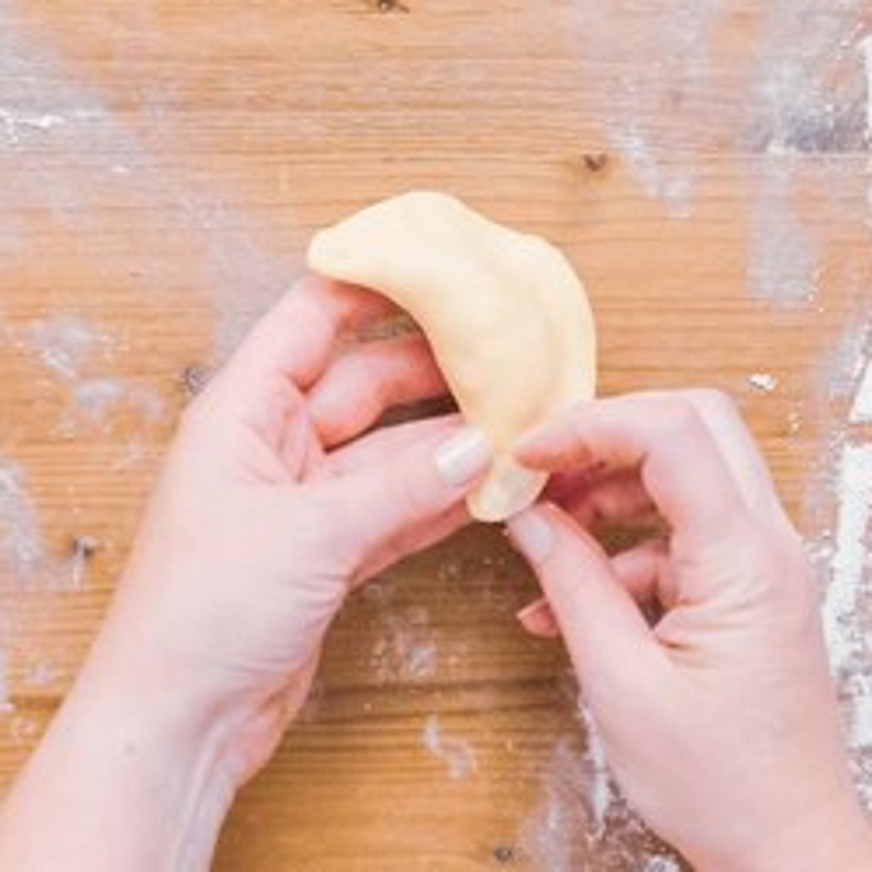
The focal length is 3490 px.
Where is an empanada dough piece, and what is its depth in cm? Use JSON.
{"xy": [478, 320], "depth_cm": 121.2}
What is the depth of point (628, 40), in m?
1.28
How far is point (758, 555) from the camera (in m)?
1.21
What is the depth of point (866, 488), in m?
1.29
